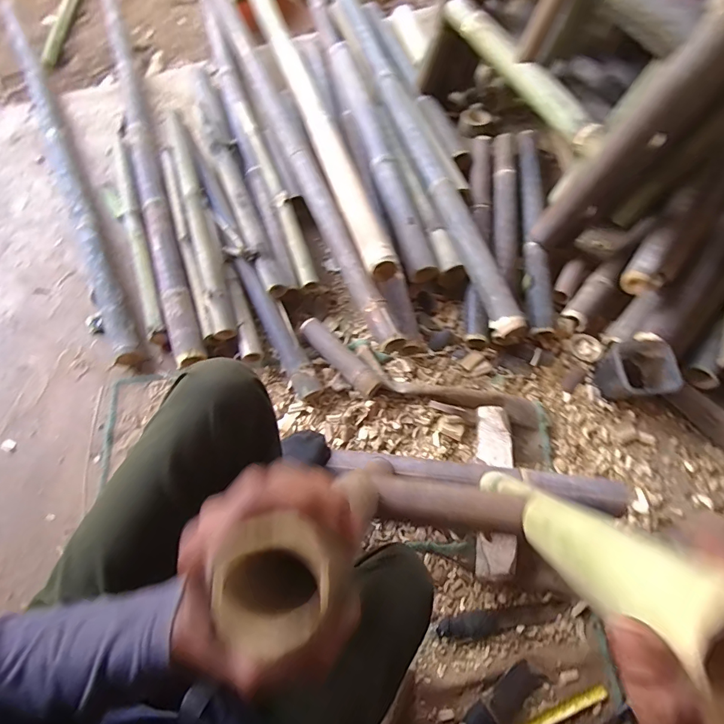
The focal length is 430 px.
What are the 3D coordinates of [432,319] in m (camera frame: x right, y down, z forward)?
(0.169, -0.103, 1.029)

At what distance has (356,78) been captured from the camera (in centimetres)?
121.3

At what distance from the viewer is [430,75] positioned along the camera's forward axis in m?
1.226

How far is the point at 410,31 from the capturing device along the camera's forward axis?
141.0 centimetres

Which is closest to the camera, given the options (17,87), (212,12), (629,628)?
(629,628)

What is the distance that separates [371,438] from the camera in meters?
0.911

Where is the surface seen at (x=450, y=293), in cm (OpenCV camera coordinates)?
(21.5, -16.6, 103.3)

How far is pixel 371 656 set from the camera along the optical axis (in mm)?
515

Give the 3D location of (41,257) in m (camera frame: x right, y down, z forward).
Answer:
(-0.822, -0.268, 1.095)

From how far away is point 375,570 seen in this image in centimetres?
59.1

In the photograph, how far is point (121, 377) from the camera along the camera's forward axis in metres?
0.958

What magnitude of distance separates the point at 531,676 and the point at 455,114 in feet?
4.654

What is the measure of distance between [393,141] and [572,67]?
1.521 feet

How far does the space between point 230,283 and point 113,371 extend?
1.064 feet

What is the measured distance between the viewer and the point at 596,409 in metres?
0.941

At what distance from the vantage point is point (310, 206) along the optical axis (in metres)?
1.045

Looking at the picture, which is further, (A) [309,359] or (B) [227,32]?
(B) [227,32]

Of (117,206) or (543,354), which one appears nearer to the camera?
(543,354)

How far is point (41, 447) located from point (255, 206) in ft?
2.361

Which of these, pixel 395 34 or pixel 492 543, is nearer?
pixel 492 543

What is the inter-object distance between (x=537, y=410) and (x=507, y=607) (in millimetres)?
387

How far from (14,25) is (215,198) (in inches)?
43.56

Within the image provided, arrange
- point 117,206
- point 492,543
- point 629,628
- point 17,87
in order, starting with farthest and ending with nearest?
point 17,87 → point 117,206 → point 492,543 → point 629,628
